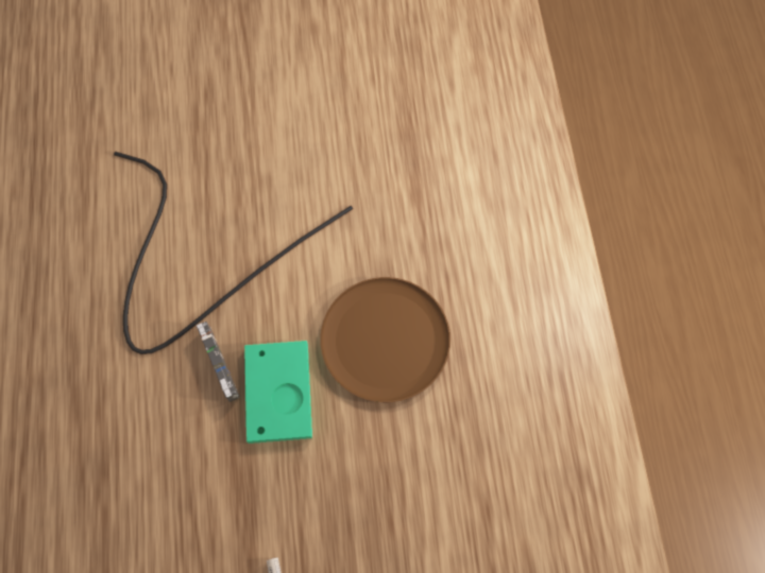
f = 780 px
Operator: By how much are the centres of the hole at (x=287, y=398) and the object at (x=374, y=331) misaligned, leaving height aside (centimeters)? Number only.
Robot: 15.1
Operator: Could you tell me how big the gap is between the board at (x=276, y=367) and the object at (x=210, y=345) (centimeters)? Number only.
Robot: 1.0
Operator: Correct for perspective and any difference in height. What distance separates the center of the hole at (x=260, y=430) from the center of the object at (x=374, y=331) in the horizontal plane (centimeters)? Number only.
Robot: 20.0
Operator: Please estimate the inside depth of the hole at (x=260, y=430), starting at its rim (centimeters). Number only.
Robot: 1.0
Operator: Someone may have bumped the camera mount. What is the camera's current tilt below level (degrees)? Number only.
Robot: 70
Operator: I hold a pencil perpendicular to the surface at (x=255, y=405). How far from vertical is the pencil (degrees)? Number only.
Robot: 0
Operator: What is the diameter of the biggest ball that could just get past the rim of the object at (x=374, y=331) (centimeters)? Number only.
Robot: 16.9
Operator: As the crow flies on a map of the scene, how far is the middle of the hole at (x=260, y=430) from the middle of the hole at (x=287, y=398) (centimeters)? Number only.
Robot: 5.2
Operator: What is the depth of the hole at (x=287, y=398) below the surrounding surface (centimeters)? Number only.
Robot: 0.5
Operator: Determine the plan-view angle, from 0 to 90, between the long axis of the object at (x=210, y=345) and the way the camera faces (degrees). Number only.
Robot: 25
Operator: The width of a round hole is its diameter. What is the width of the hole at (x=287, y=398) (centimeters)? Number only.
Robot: 4.1
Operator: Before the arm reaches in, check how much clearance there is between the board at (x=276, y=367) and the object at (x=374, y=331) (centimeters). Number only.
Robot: 1.7
